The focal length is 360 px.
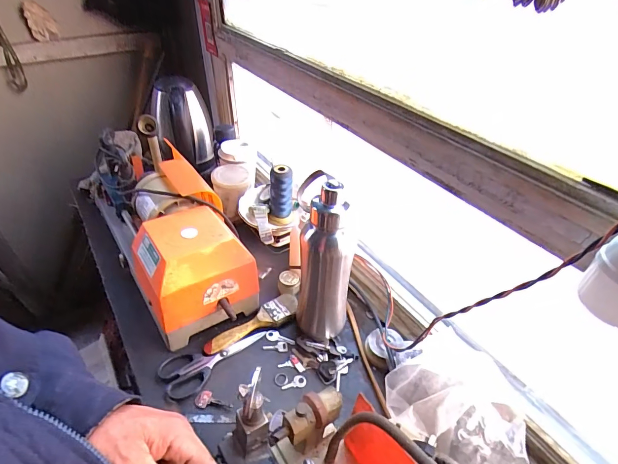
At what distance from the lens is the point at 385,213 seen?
0.75 metres

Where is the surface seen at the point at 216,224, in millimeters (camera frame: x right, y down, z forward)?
(-141, -11, 553)

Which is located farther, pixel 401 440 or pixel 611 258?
pixel 401 440

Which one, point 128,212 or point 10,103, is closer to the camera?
point 128,212

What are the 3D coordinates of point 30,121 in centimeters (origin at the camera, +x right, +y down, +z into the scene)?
(-74.3, -29.5, 96.8)

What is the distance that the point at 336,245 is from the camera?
49.3 centimetres

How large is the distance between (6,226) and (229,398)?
3.213 feet

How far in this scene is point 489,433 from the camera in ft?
1.47

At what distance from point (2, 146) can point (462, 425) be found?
1.26 m

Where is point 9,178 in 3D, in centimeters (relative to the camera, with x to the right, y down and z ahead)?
(-85.0, -15.1, 103.1)

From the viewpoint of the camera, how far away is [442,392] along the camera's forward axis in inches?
18.23

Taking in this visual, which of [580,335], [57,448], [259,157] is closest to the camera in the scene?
[57,448]

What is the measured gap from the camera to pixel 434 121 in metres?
0.43

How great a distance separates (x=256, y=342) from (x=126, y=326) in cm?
21.2

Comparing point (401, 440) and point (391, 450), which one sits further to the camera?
point (391, 450)

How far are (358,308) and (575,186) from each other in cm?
40.4

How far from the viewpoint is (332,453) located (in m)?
0.42

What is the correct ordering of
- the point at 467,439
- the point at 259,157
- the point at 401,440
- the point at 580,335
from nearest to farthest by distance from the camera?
the point at 401,440
the point at 467,439
the point at 580,335
the point at 259,157

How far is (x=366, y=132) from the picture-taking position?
529mm

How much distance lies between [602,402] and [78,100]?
1.22 m

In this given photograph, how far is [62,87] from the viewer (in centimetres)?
90.1

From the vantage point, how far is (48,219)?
3.571 feet

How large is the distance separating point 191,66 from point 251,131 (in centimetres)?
20.7
